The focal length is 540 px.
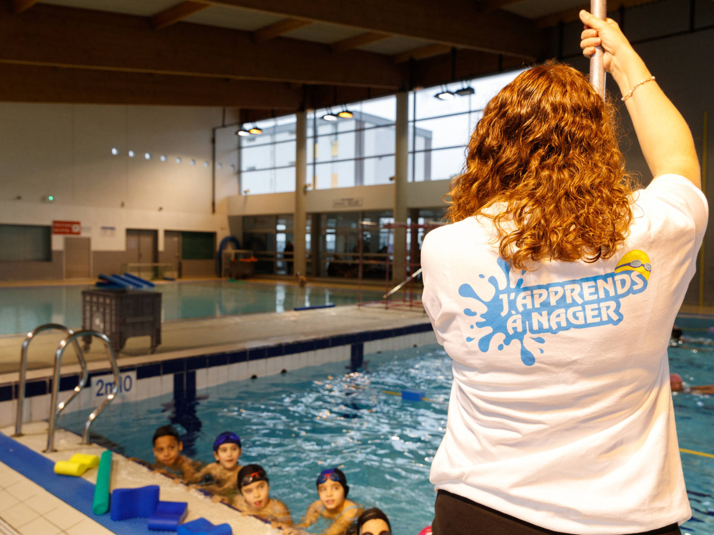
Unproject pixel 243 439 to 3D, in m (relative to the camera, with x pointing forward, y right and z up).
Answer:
(4.11, -0.86, -1.31)

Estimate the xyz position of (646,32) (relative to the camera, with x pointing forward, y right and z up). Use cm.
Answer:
(1223, 649, 527)

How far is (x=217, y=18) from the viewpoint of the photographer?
9.74 metres

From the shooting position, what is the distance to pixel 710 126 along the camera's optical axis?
447 inches

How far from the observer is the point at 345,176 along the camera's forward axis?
18872mm

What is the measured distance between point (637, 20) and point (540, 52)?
223cm

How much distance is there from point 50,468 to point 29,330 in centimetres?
490

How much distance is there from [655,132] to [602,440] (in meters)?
0.52

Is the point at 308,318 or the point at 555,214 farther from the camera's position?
the point at 308,318

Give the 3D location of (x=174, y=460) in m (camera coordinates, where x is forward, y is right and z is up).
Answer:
(3.44, -1.16, -1.23)

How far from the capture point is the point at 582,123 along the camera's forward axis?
2.70 feet

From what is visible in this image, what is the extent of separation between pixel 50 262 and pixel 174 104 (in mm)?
9688

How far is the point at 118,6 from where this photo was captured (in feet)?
26.7

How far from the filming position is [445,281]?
2.72 feet

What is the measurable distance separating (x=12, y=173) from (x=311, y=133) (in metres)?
9.73

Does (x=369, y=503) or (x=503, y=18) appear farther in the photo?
(x=503, y=18)

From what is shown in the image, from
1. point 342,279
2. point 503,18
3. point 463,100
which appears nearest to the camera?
point 503,18

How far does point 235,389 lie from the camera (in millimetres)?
5320

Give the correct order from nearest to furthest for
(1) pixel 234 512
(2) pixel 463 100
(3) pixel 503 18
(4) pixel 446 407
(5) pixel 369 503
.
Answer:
(1) pixel 234 512 < (5) pixel 369 503 < (4) pixel 446 407 < (3) pixel 503 18 < (2) pixel 463 100

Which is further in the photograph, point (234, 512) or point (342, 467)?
point (342, 467)

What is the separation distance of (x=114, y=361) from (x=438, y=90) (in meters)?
14.6

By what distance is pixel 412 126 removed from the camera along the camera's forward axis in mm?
16909

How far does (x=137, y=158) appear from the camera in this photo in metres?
19.7
